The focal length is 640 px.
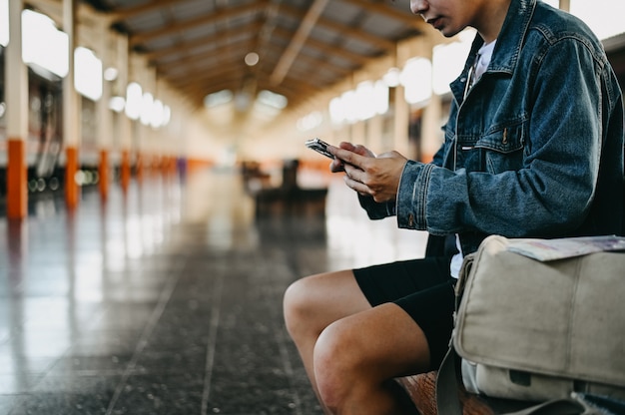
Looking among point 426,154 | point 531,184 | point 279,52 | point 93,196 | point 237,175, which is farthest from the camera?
point 237,175

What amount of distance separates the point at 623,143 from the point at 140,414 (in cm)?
164

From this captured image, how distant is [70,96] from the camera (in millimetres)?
10969

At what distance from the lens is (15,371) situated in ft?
8.11

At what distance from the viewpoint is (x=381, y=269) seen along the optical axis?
1556mm

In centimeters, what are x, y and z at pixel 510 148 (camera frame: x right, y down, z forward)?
(38, -12, 124)

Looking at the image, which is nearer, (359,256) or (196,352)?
(196,352)

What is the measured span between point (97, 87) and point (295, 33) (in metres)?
7.92

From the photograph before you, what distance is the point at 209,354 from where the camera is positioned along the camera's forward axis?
2773 millimetres

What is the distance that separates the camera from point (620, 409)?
89cm

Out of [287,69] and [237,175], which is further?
[237,175]

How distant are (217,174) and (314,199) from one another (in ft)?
97.9

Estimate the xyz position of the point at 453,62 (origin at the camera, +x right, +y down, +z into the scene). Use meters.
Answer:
(3.34, -3.43, 15.10)

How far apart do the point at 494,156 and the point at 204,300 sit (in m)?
2.85

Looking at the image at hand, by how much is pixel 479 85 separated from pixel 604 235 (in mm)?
387

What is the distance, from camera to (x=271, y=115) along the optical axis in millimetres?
55875

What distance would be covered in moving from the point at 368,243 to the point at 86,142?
42.8 ft

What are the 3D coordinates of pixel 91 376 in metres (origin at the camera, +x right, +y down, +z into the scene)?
(-0.85, 0.65, 2.45)

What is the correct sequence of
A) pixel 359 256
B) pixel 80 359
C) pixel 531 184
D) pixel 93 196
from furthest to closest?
1. pixel 93 196
2. pixel 359 256
3. pixel 80 359
4. pixel 531 184

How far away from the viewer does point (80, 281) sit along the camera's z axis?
432cm

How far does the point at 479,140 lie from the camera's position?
1312mm

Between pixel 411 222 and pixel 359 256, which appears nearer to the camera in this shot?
pixel 411 222

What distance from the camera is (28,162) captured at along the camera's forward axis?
12.3 metres
